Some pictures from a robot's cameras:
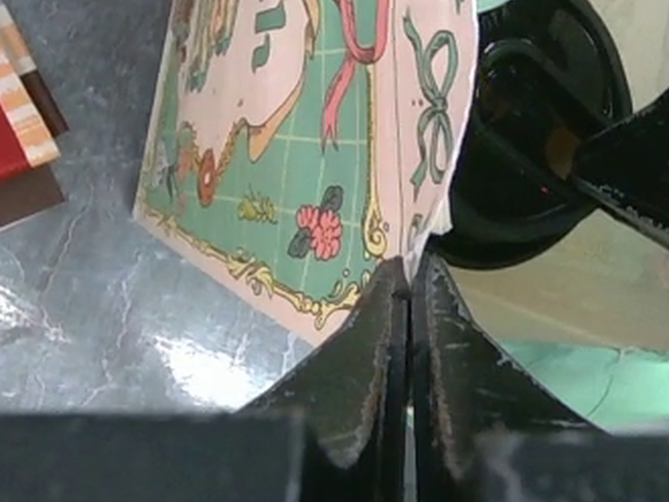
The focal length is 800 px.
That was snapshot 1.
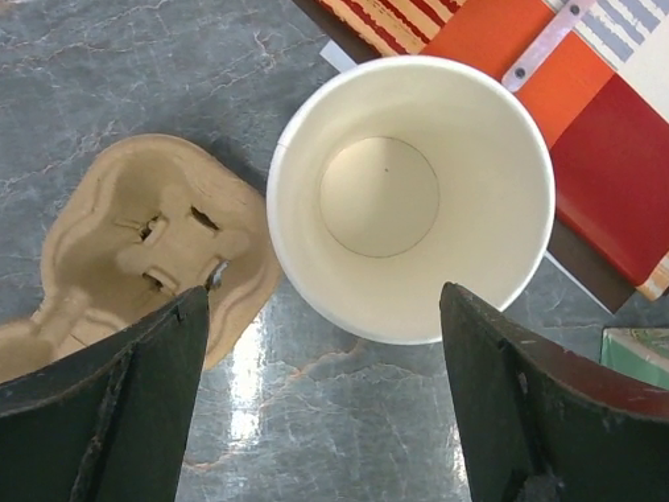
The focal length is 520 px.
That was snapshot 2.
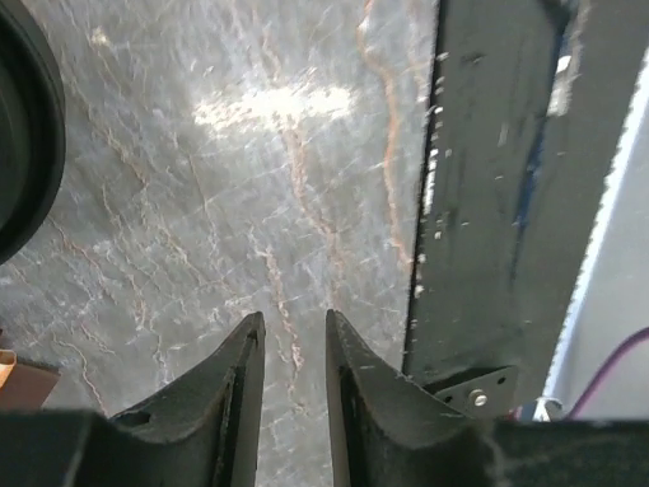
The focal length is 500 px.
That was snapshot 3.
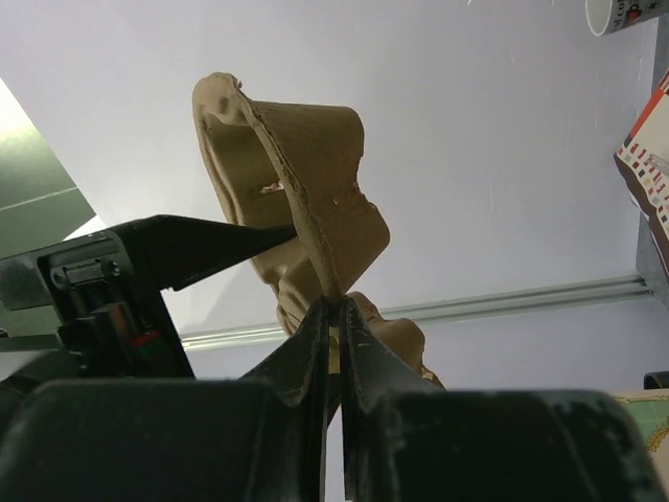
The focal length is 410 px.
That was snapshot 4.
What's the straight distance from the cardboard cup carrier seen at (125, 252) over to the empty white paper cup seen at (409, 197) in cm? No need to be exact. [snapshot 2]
16 centimetres
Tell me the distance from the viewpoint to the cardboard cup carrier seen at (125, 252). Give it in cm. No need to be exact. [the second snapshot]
28 centimetres
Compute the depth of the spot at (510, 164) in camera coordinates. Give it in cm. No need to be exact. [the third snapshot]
25 centimetres
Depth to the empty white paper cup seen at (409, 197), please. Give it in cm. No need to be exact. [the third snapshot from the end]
27 centimetres
